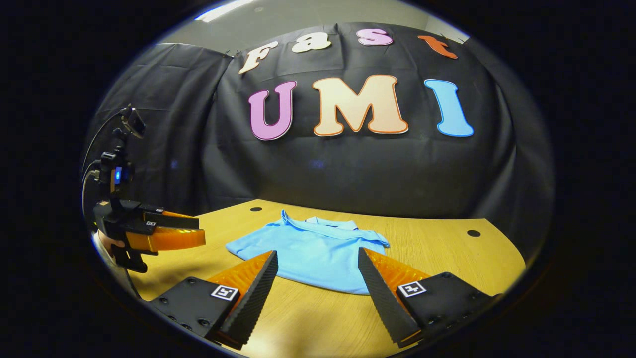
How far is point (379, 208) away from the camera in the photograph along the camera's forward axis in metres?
0.58

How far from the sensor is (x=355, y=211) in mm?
619

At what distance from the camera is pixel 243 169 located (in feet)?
2.55

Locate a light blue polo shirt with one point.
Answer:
(313, 248)

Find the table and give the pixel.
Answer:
(447, 258)

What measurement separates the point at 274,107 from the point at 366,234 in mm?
700

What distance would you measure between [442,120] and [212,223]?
0.97 m

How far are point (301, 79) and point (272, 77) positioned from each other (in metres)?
0.18

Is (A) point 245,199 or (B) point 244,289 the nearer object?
(B) point 244,289

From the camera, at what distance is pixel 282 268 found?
27.7 cm

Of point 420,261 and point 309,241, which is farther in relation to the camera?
point 309,241

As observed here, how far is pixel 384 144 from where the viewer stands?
0.53 metres

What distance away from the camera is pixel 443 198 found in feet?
1.53

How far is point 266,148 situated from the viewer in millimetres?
701

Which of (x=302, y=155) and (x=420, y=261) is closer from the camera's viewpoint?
(x=420, y=261)

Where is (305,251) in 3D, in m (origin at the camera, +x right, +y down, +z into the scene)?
(-0.031, 0.183, 0.343)

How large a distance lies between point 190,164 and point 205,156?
0.402 feet

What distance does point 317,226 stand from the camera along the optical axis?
1.534ft

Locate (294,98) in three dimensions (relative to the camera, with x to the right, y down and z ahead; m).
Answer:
(-0.108, -0.430, 0.614)
